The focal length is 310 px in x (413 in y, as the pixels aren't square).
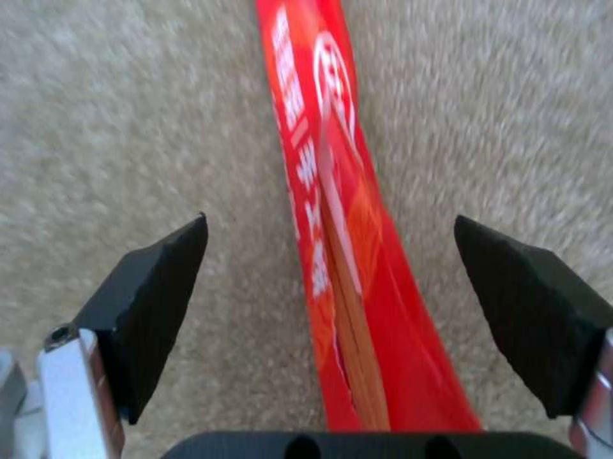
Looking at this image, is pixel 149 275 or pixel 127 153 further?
pixel 127 153

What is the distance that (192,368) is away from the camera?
0.15m

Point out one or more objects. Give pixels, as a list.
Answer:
- red wrapper (339, 223)

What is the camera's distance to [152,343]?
8.3cm

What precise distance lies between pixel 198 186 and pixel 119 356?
110 mm

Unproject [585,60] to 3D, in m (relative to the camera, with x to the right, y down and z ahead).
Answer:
(0.155, -0.071, 0.171)

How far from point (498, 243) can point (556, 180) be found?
0.09 meters

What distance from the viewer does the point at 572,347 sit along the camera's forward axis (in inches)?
2.87

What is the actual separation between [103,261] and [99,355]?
11.6 cm

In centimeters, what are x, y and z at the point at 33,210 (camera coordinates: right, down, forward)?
(-15.4, -0.9, 17.4)

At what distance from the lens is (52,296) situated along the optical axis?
0.16 meters

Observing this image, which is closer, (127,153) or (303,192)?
(303,192)

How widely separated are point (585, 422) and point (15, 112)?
0.28m

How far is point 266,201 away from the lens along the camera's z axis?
0.545ft

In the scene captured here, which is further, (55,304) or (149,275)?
(55,304)

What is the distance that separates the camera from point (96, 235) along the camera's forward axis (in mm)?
169

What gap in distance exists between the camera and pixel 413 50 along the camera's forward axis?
181mm

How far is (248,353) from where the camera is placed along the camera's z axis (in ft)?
0.49
